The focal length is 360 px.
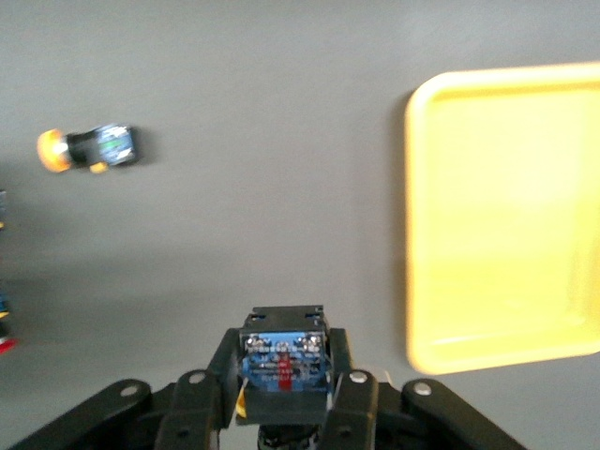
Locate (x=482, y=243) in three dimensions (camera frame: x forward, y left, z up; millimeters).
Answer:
(421, -209, -20)

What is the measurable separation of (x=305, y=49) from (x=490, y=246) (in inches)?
11.90

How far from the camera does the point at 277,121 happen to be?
375mm

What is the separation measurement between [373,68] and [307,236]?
7.44 inches

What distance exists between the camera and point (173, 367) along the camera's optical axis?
428 mm

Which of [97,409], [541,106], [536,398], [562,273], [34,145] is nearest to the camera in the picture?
[97,409]

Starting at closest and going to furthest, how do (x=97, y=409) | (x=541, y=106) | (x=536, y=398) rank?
(x=97, y=409) < (x=541, y=106) < (x=536, y=398)

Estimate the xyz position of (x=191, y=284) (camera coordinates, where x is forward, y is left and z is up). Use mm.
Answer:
(407, 125, -65)

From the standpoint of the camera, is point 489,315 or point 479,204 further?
point 489,315

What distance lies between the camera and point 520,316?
45.0cm

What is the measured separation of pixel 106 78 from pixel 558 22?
464 mm

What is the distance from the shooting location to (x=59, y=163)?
34.2 cm

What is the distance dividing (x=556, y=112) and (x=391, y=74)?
0.624ft

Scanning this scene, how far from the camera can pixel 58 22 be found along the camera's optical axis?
13.35 inches

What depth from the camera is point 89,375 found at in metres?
0.42

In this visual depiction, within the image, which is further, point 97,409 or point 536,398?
point 536,398

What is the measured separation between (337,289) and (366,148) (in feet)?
0.53

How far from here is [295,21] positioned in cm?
35.4

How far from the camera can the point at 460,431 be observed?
90mm

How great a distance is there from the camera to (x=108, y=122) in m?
0.36

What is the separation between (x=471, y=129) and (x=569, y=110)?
0.11 m

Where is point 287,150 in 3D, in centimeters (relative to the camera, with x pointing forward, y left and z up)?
(38.2, 1.6, 8.0)

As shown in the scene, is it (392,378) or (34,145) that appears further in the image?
(392,378)
